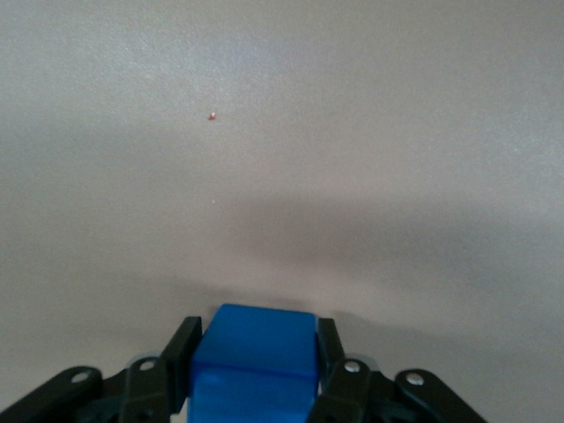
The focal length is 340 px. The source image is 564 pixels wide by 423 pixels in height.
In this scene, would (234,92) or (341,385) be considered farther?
(234,92)

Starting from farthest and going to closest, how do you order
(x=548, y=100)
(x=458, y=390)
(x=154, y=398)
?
(x=458, y=390) → (x=548, y=100) → (x=154, y=398)

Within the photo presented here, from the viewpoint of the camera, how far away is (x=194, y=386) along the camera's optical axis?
4.94 inches

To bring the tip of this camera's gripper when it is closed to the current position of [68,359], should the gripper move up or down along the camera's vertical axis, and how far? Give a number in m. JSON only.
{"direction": "down", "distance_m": 0.020}

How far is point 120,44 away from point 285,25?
0.247ft

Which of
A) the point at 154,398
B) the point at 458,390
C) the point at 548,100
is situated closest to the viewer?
the point at 154,398

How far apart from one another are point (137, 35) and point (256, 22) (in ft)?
0.178

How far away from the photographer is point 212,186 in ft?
0.530

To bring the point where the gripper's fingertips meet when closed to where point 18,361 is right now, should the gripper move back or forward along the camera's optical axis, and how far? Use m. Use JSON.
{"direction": "forward", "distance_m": 0.022}

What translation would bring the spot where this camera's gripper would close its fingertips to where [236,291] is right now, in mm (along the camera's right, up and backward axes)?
(-13, 21, -6)

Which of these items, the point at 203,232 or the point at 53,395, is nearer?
the point at 53,395

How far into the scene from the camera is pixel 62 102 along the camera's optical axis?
0.159 m

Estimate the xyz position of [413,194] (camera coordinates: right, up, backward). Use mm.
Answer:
(60, 9, -156)

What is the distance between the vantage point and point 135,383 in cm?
10.6

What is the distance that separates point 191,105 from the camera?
0.156 meters

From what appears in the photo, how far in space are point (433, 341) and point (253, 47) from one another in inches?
6.44

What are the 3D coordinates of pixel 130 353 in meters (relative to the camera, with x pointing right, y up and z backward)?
(-0.082, -0.075, -0.180)

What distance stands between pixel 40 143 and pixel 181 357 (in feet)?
0.405

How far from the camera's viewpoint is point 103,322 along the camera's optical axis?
0.178m

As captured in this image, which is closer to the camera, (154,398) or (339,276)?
(154,398)

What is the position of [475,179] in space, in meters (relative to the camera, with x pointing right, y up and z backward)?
(0.087, 0.015, -0.153)

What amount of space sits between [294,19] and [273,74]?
24 mm

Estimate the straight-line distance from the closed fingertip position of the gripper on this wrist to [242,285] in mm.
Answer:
26

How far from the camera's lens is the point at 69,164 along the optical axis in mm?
164

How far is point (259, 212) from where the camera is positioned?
0.162 m

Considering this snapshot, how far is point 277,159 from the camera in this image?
0.158 m

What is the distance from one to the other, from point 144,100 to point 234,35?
0.050m
